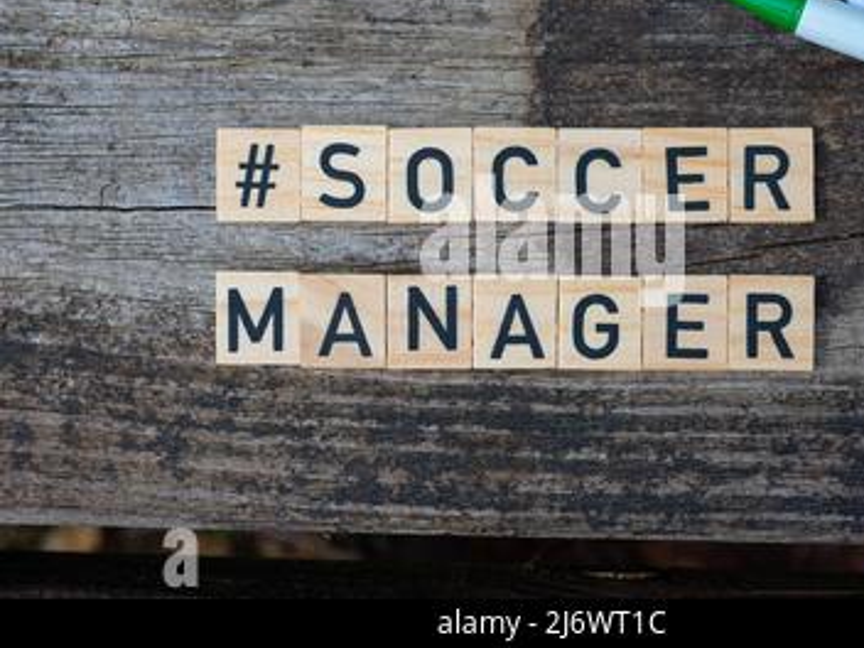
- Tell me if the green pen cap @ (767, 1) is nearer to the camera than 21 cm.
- no
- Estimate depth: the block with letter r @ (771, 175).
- approx. 50.2 cm
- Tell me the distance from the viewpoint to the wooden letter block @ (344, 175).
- approx. 50.2 cm
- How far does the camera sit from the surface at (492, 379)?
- approx. 50.6 cm
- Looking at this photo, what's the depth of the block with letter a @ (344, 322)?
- approx. 50.3 cm
